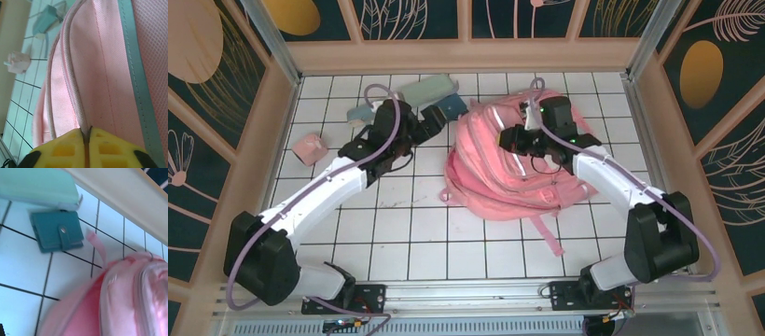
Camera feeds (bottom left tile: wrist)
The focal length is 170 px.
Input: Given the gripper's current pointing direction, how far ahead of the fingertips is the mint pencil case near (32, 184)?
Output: 26.8 cm.
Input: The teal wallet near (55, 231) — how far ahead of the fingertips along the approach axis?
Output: 26.5 cm.
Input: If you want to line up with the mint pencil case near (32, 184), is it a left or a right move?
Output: Left.
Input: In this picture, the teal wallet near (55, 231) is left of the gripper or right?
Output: Left.
